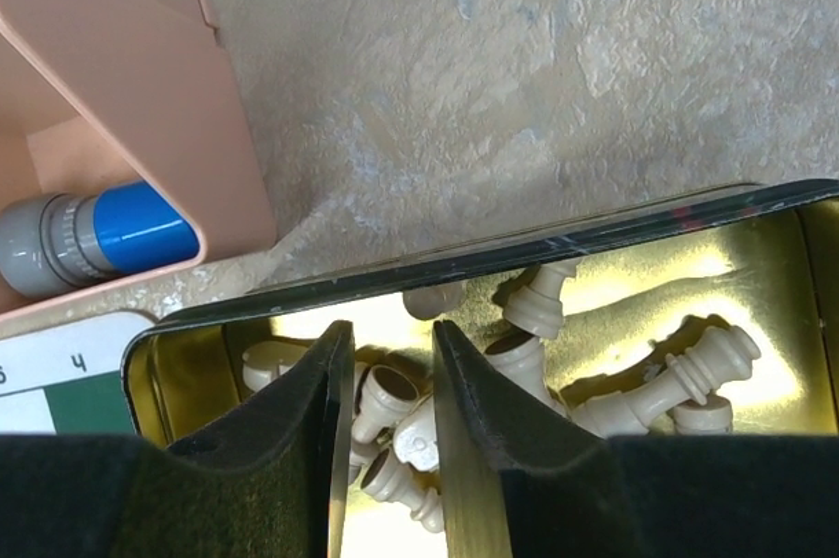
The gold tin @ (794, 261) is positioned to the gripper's right.
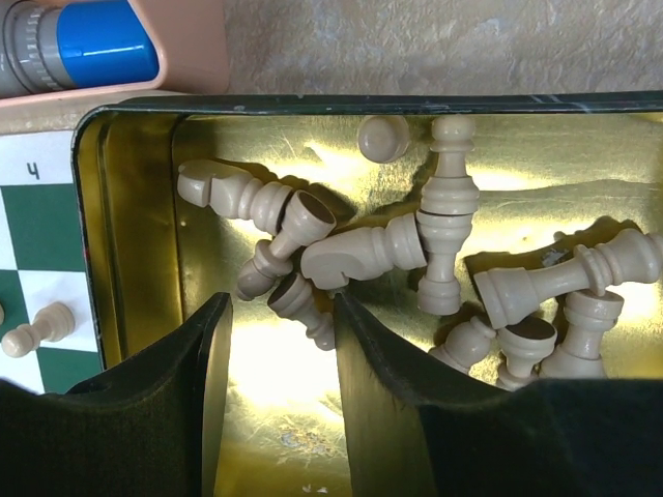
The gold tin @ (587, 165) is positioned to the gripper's right.
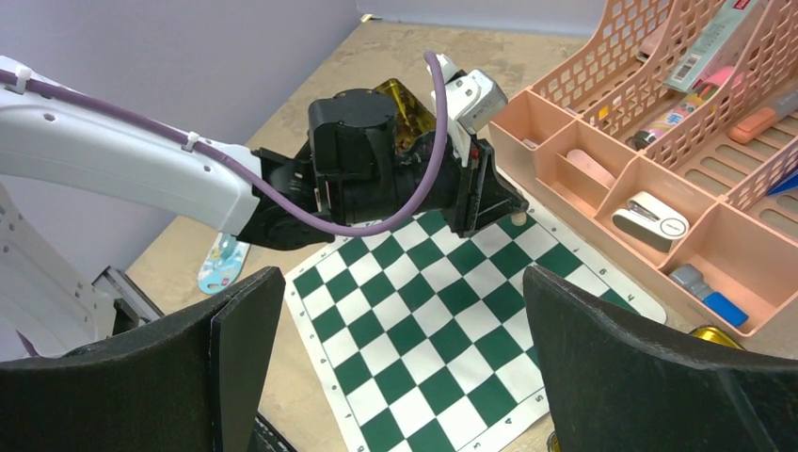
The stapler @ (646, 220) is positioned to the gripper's right.
